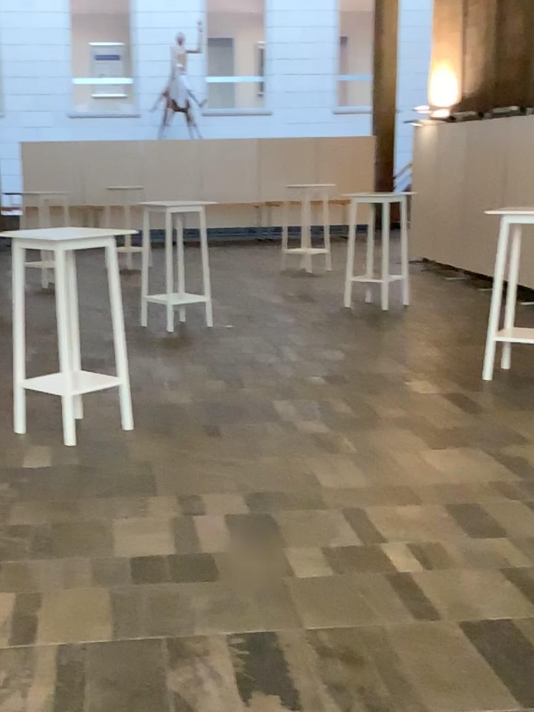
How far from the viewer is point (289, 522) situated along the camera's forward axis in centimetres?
462

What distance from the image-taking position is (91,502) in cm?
486

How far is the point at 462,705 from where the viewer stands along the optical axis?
3.07 m

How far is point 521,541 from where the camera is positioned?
14.5 feet

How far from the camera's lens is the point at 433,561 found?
419cm

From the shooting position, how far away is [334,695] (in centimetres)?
313

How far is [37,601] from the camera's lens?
149 inches
